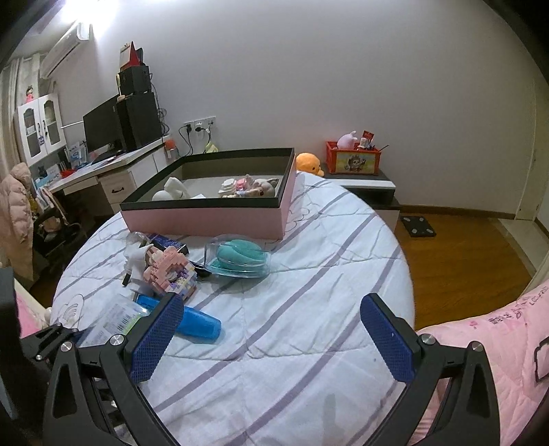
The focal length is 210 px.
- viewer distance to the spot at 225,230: 11 in
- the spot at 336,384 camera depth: 5 in
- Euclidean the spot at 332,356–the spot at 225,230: 8 in
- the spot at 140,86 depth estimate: 36 in
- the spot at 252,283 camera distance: 9 in
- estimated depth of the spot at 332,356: 6 in
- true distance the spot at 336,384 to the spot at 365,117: 59 in
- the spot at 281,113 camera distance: 48 in
